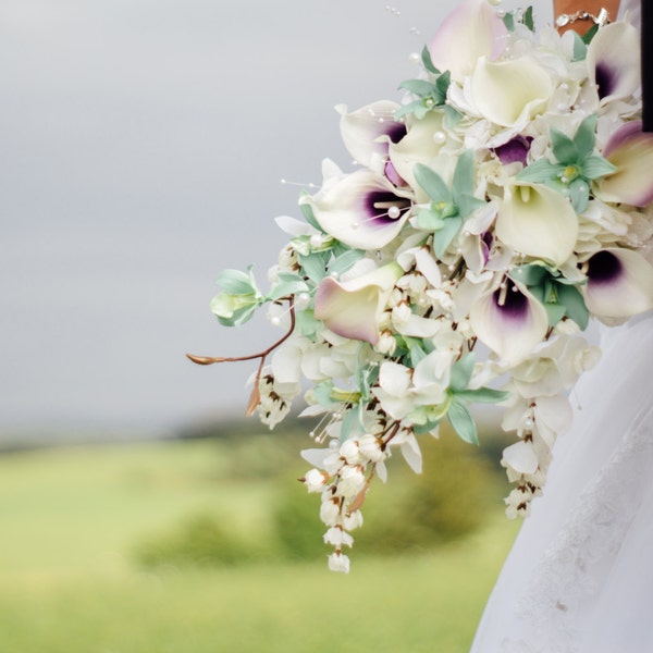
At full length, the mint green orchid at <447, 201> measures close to 0.1m.
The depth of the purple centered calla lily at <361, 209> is 1.5m.
